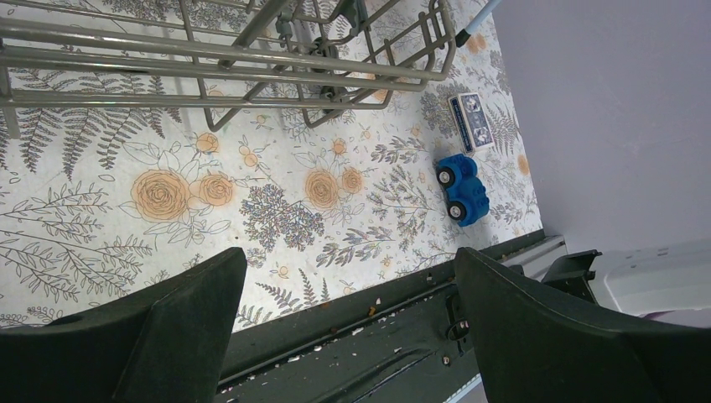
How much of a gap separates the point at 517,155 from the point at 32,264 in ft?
2.22

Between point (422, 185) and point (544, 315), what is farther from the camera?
point (422, 185)

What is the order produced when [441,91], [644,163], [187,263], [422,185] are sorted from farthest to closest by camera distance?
[644,163] > [441,91] > [422,185] > [187,263]

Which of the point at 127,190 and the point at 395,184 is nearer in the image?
the point at 127,190

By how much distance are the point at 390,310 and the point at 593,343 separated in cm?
34.1

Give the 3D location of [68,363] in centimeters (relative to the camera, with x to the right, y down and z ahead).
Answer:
(-4.6, 2.5, 5.7)

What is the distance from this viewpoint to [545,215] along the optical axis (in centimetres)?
73.9

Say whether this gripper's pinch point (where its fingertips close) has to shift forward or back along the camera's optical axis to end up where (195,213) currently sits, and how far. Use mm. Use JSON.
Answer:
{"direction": "forward", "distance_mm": 131}

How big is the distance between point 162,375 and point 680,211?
763 mm

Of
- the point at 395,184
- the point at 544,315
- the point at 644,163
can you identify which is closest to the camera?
the point at 544,315

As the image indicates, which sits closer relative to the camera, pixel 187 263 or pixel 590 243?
pixel 187 263

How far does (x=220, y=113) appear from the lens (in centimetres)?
30.9

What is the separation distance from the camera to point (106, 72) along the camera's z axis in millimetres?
251

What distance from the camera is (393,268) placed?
1.334ft

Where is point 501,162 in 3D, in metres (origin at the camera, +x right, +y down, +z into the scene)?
(0.248, -0.074, 0.617)

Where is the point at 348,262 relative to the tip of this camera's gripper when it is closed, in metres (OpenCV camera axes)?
(-0.007, 0.039, 0.218)

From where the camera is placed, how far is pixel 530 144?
0.72 m

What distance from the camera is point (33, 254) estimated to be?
0.21 metres

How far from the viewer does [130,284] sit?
244 millimetres

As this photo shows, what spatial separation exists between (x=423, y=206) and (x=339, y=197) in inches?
5.24

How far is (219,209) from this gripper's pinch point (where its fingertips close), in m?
0.18

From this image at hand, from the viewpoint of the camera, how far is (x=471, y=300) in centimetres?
12.8

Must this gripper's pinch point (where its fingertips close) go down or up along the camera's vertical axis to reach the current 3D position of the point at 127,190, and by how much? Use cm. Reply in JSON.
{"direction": "up", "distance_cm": 3.0}

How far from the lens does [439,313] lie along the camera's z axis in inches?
17.31

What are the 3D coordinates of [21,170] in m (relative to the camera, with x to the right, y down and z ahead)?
(-0.206, -0.022, 0.219)

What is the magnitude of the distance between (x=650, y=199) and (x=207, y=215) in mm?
700

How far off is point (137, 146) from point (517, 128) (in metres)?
0.64
